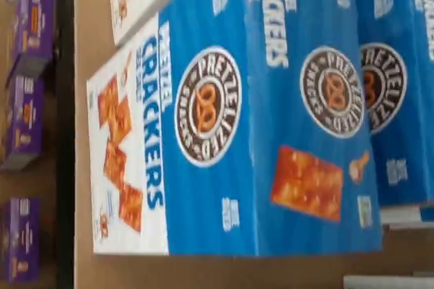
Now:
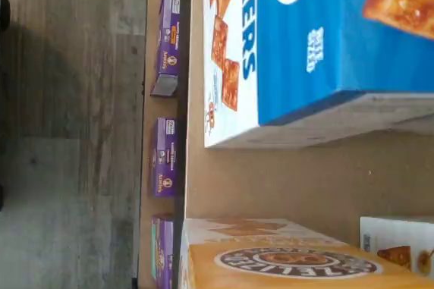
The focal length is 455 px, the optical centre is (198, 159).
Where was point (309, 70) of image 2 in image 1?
[225, 229]
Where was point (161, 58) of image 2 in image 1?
[13, 137]
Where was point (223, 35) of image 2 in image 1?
[120, 160]
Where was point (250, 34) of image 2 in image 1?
[156, 173]
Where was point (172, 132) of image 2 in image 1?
[27, 212]
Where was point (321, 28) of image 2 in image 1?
[235, 200]
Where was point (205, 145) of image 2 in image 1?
[95, 251]
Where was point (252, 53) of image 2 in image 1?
[158, 191]
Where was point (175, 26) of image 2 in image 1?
[29, 105]
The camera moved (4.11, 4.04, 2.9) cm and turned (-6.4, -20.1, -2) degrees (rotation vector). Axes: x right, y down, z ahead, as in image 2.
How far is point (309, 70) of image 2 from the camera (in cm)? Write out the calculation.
Same point in image 1: (225, 229)
Lens distortion: small
Without the rotation = (225, 229) rotated by (6.4, 20.1, 2) degrees = (393, 185)
Parallax in y = 185 − 70 = 115 px
Pixels from centre = 185 − 159 = 26 px
Depth = (focal length × move down − pixels from centre × move ahead) / parallax = (455 × 4.04 − 26 × 2.9) / 115 = (1838.2 − 75.4) / 115 = 1762.8 / 115 = 15.3 cm
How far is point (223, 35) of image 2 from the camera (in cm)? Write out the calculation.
Same point in image 1: (120, 160)
Lens distortion: small
Without the rotation = (120, 160) rotated by (6.4, 20.1, 2) degrees = (282, 108)
Parallax in y = 108 − 35 = 73 px
Pixels from centre = 108 − 159 = -51 px
Depth = (focal length × move down − pixels from centre × move ahead) / parallax = (455 × 4.04 − (-51) × 2.9) / 73 = (1838.2 − (-147.9)) / 73 = 1986.1 / 73 = 27.2 cm
